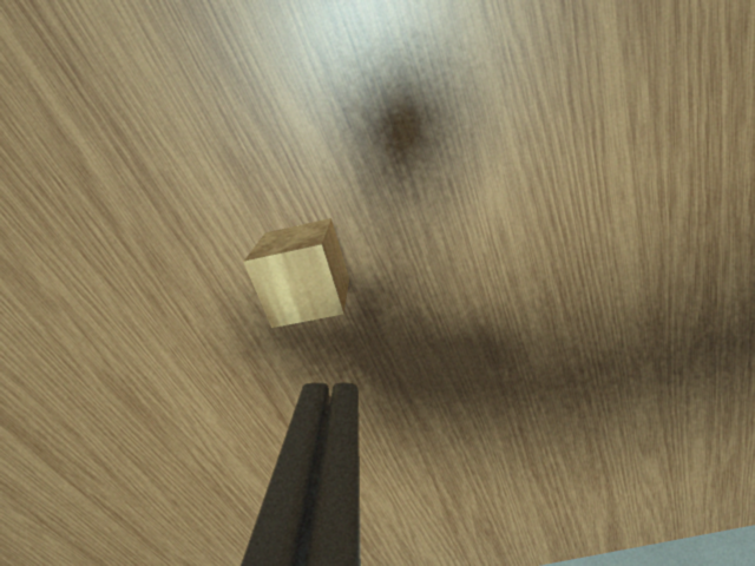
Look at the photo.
Question: Please find the distance between the cube and the gripper's fingertips.
1) 36 millimeters 2) 56 millimeters
Answer: 2

Question: to point at pixel (81,39) how must the gripper move in left right and up down
1) 85 millimeters right and 74 millimeters up 2) 85 millimeters left and 74 millimeters up 3) 85 millimeters left and 74 millimeters down 4) 85 millimeters right and 74 millimeters down
Answer: 2

Question: Report the horizontal and vertical correction that brings the gripper in line with pixel (163,427).
1) 104 millimeters left and 102 millimeters up 2) 104 millimeters left and 102 millimeters down 3) 104 millimeters right and 102 millimeters up 4) 104 millimeters right and 102 millimeters down
Answer: 2

Question: How much must you move, and which ways, to put your fingers on pixel (271,19)?
1) 23 millimeters right, 79 millimeters down and 83 millimeters forward 2) 23 millimeters left, 79 millimeters up and 83 millimeters forward 3) 23 millimeters right, 79 millimeters up and 83 millimeters forward 4) 23 millimeters left, 79 millimeters down and 83 millimeters forward
Answer: 2

Question: would 45 millimeters of forward travel leave the gripper short of pixel (81,39)
1) Yes 2) No
Answer: 1

Question: I need the approach-axis distance from the fingertips to pixel (163,427).
1) 281 millimeters 2) 150 millimeters 3) 80 millimeters
Answer: 3

